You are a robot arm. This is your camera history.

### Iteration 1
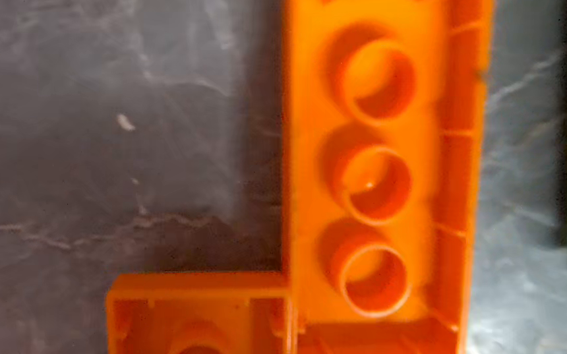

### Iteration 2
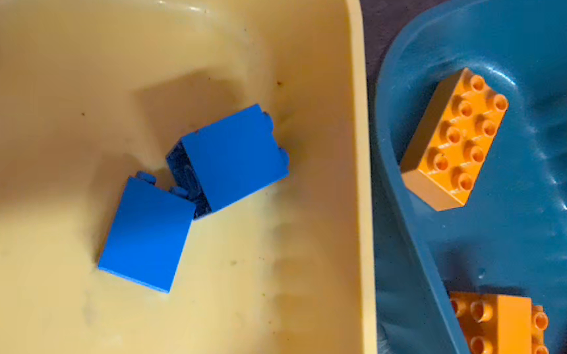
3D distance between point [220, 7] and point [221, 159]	8.0cm
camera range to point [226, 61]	22.5cm
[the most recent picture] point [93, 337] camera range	17.6cm
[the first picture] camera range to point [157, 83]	8.6cm
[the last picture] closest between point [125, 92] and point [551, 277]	Point [125, 92]
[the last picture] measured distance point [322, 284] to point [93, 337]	10.0cm
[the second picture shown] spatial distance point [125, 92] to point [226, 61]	5.3cm
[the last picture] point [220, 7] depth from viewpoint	22.1cm
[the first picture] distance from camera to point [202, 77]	8.7cm
